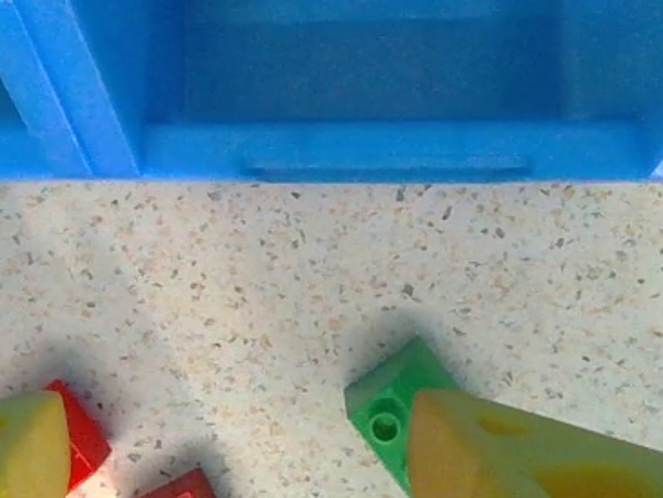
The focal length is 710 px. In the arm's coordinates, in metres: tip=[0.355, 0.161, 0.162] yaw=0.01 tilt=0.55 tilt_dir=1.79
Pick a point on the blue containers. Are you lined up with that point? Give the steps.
Blue containers: pixel (80, 111)
Spot straight below the gripper: (291, 301)
Offset right in the picture ≈ -0.045 m
Offset up in the picture ≈ 0.053 m
Picture right, in the arm's axes = (cos(yaw), sin(yaw)) = (cos(0.01), sin(0.01)) = (1.000, 0.010)
Picture up, in the arm's axes = (-sin(yaw), cos(yaw)) = (-0.010, 1.000)
Move = offset right × picture right + offset up × picture up = -0.045 × (1.000, 0.010) + 0.053 × (-0.010, 1.000) = (-0.046, 0.053) m
New position = tip + move = (0.355, 0.161) + (-0.046, 0.053) = (0.309, 0.214) m
Length of the move = √((-0.046)² + 0.053²) = 0.070 m
Lined up (within 0.02 m)? 0.070 ≥ 0.02, so no
